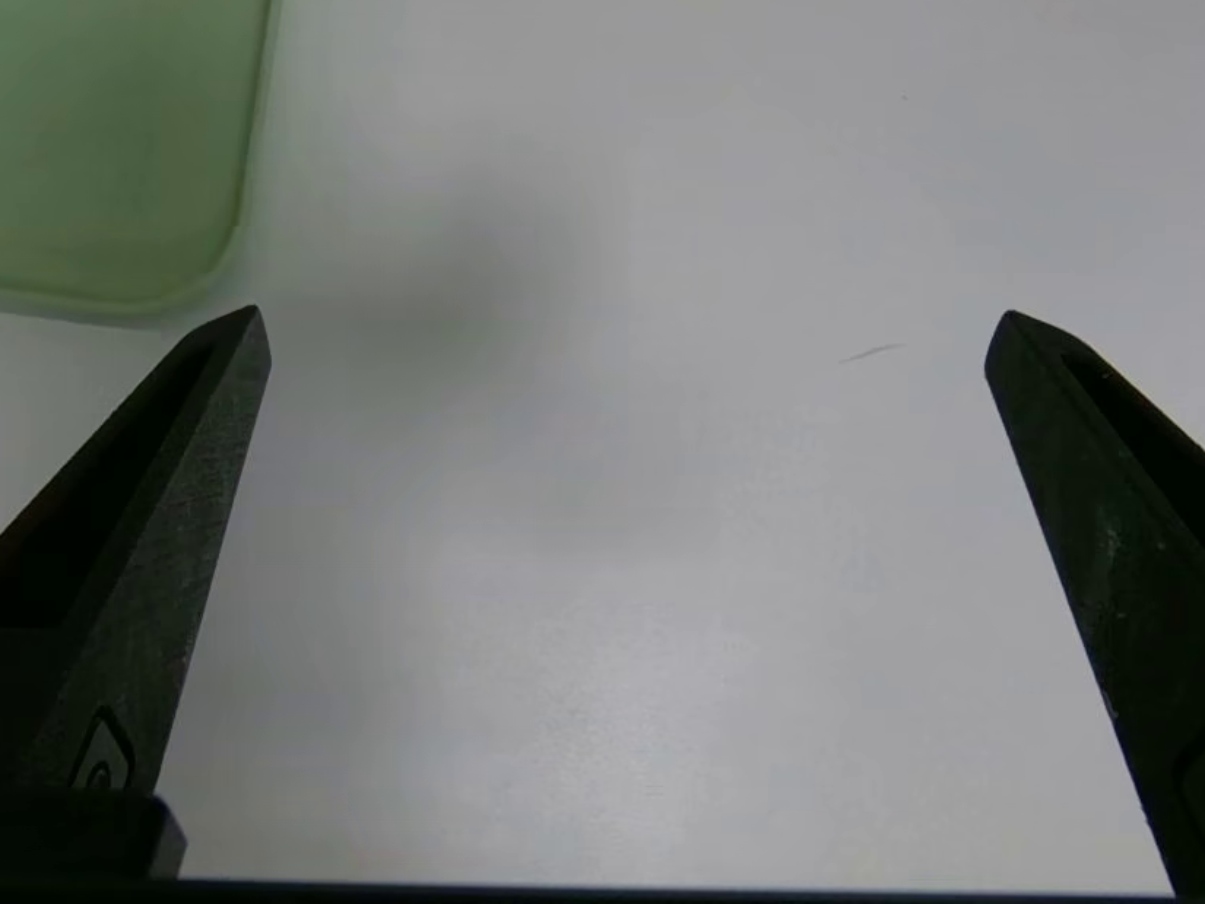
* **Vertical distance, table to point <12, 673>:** 8.4 in
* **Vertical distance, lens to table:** 11.3 in
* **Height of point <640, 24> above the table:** 0.0 in
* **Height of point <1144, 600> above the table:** 8.2 in
